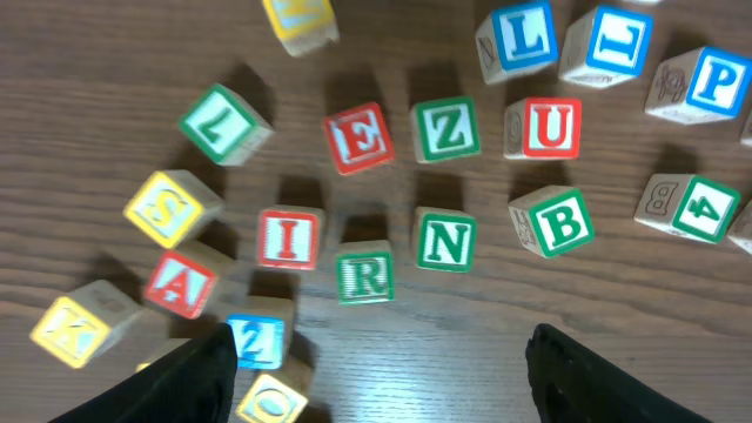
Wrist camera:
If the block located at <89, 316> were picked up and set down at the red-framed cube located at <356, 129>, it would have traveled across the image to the right.
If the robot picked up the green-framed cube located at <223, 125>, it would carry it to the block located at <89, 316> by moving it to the left in the frame.
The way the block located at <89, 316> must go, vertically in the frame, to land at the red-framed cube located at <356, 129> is up.
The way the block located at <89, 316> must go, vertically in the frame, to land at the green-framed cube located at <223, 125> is up.
